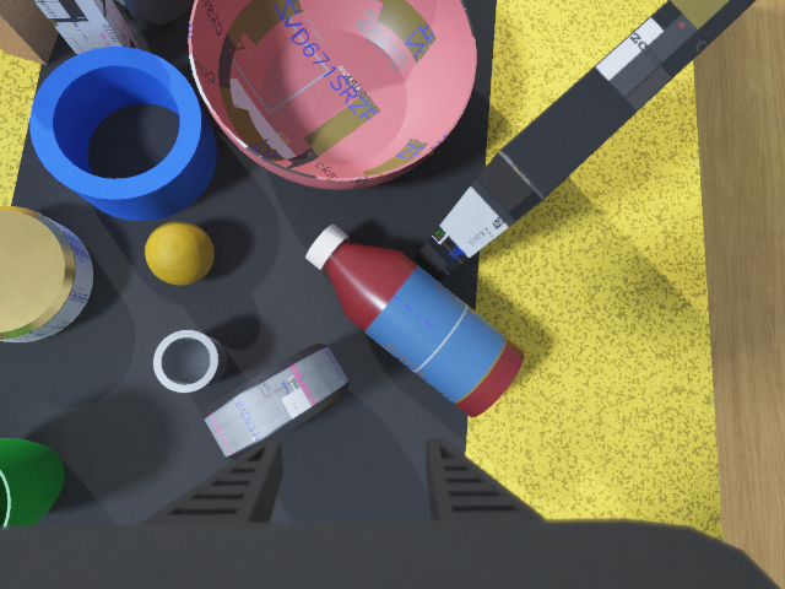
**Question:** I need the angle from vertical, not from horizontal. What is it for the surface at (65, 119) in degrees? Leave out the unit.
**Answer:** 0

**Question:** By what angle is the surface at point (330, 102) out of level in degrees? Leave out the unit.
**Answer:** 0

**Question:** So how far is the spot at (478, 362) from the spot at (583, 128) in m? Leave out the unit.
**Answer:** 0.164

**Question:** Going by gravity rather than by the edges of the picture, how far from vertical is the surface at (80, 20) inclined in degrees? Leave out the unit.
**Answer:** 0

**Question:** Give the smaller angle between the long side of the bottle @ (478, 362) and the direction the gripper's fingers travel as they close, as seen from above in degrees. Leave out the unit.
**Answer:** 39

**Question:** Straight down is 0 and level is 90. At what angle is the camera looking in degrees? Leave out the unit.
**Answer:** 11

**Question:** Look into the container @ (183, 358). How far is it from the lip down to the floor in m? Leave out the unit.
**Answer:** 0.032

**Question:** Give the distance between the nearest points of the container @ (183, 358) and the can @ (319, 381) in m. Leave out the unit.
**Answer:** 0.014

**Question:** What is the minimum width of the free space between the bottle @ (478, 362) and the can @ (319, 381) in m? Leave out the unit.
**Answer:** 0.024

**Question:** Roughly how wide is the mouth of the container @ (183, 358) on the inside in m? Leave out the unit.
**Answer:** 0.030

